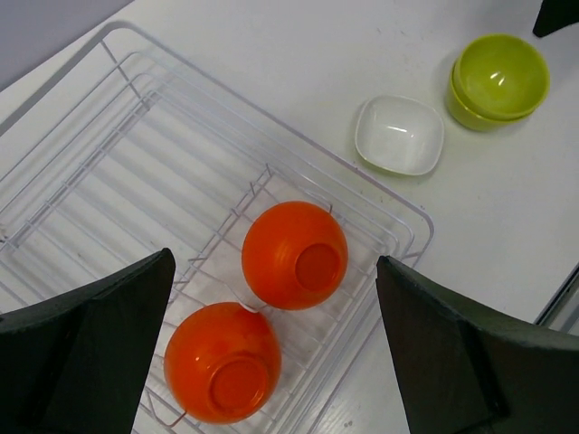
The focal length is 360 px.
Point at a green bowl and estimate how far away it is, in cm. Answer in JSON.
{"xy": [500, 80], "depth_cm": 45.6}
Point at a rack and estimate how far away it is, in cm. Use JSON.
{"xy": [136, 172], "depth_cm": 45.2}
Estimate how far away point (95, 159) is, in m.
0.457
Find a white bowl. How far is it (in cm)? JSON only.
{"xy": [399, 135], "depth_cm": 46.2}
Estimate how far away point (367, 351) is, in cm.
39.5
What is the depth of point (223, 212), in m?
0.438
